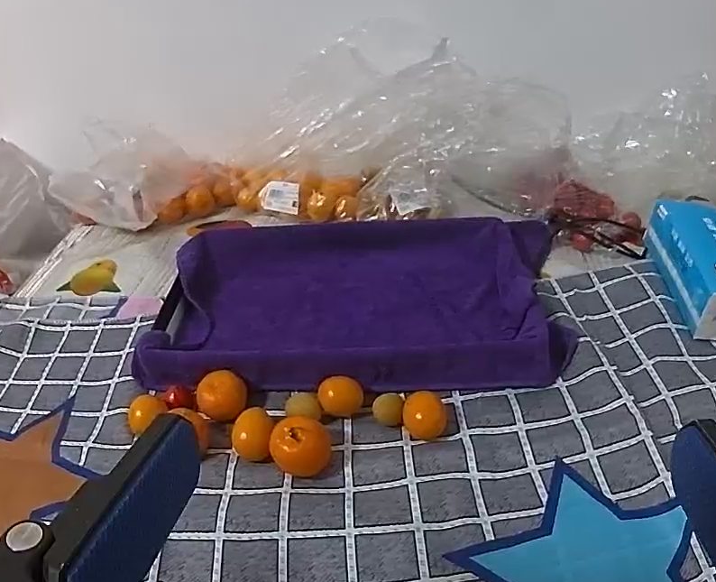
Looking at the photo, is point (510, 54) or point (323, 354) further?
point (510, 54)

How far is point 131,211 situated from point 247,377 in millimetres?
338

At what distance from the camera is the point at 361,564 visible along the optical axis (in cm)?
31.2

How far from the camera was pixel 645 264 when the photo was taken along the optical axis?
1.724 feet

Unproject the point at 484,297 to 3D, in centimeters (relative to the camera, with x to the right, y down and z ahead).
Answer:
(12.0, 0.6, 51.8)

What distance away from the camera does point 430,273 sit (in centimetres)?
55.8

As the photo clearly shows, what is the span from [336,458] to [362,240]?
0.27m

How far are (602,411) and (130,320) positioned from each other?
448 mm

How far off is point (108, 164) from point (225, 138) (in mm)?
216

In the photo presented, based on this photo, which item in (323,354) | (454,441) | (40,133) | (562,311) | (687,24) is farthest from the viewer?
(40,133)

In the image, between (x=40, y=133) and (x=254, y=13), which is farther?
(x=40, y=133)

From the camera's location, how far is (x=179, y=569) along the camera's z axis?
31.5 cm

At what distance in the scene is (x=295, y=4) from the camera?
64.4 centimetres

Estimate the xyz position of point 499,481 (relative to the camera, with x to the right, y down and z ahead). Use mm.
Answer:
(93, 131, 355)

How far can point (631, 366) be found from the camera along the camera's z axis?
1.383ft

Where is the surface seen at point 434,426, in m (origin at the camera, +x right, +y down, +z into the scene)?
(0.053, 0.097, 0.388)

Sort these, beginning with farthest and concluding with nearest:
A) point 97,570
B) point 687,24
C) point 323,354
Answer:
point 687,24
point 323,354
point 97,570

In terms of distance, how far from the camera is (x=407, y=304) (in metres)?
0.52

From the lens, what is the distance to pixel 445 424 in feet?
1.29

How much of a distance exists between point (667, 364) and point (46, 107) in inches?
36.08

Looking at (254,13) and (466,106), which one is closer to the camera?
(466,106)

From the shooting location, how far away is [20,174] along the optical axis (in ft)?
2.34

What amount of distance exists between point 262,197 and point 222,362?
311 mm
